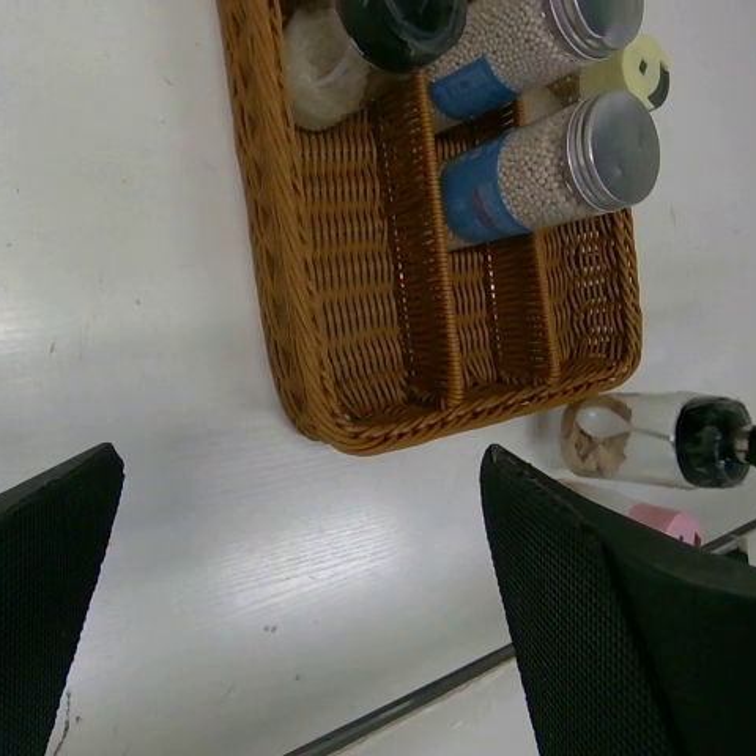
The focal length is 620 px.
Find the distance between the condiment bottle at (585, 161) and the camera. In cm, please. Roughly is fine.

About 30 centimetres

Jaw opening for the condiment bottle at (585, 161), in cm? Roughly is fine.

About 5 centimetres

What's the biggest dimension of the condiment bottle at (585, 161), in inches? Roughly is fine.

About 5 inches

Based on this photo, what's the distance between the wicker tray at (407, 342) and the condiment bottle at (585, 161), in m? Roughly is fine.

About 0.16 metres

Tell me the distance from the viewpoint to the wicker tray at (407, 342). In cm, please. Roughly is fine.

About 42 centimetres

